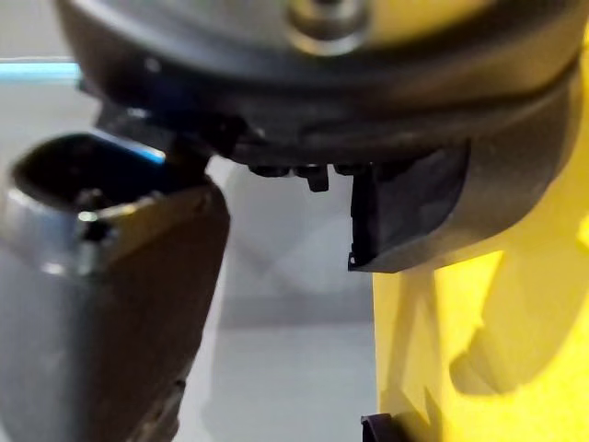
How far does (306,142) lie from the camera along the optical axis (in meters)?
0.065

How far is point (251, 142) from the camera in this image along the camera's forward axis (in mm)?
66

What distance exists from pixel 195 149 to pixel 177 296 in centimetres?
3.3

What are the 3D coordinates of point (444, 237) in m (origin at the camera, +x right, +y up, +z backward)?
(0.052, -0.003, -0.102)

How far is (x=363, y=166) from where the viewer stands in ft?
0.300

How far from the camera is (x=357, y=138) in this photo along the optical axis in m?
0.063

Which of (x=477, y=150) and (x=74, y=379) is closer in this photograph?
(x=74, y=379)

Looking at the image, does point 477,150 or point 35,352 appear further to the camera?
point 477,150

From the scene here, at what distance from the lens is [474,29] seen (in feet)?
0.147

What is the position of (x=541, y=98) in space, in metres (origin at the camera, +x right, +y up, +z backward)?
(0.053, 0.029, -0.061)

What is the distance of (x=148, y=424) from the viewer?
2.70 inches

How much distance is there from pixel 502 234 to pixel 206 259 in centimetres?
11.7

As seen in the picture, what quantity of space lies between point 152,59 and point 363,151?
47 millimetres

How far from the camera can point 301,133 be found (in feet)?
0.204

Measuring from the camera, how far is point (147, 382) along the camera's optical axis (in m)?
0.062

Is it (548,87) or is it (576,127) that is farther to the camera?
(576,127)

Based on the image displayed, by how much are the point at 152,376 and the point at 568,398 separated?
13.1cm

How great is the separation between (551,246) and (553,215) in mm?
11

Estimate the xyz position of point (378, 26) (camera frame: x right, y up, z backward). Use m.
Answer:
(0.013, 0.033, -0.045)

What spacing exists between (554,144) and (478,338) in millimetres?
92

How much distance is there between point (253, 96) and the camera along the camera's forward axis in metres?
0.053
